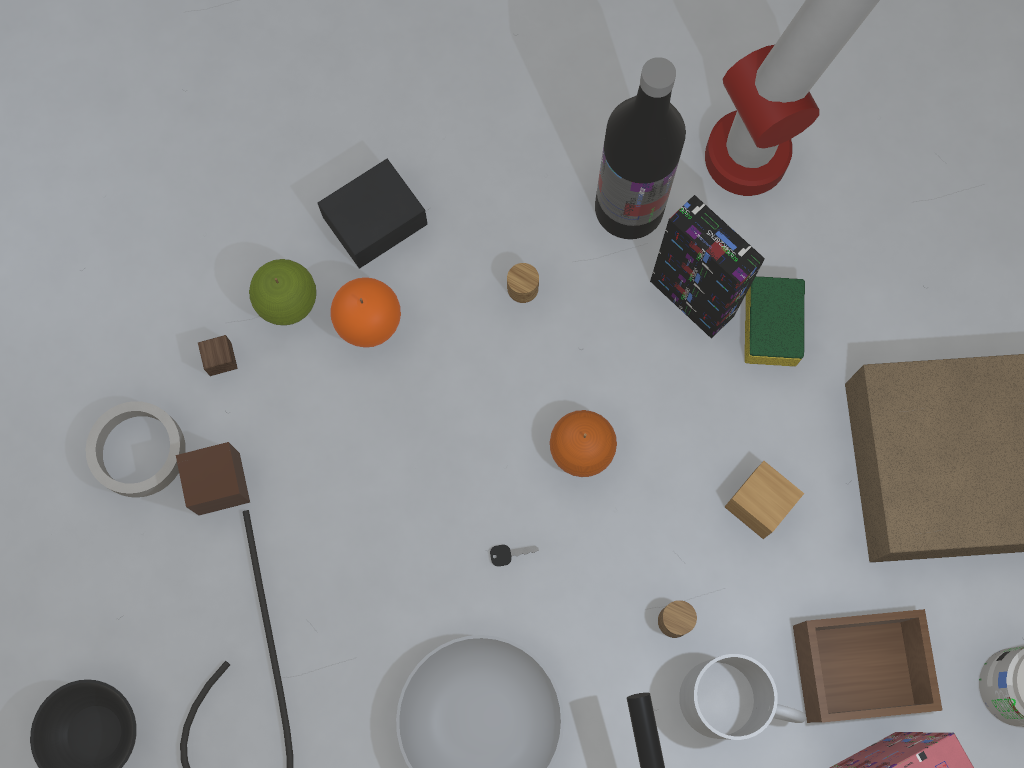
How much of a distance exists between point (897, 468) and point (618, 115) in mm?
436

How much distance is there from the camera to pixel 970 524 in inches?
49.31

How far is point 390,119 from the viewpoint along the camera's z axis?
1447 mm

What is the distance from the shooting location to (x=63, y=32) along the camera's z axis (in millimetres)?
1476

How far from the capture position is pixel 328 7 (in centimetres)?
148.3

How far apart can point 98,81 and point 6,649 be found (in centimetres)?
62.8

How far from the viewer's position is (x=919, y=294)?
4.572 feet

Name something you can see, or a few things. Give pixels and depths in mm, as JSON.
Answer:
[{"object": "box", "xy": [373, 213], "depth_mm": 1373}]

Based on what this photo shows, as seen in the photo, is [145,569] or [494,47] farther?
[494,47]

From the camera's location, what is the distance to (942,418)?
1279 millimetres

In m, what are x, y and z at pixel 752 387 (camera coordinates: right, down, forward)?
(0.253, 0.004, 1.368)

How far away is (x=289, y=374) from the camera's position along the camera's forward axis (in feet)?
4.503

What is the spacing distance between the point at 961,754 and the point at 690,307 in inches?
20.06

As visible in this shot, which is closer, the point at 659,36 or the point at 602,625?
the point at 602,625

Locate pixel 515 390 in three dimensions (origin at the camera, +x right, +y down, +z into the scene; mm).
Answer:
(4, 7, 1368)

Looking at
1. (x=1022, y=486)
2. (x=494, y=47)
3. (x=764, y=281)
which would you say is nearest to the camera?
(x=1022, y=486)

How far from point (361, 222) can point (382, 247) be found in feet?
0.123

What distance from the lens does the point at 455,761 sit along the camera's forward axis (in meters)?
1.266
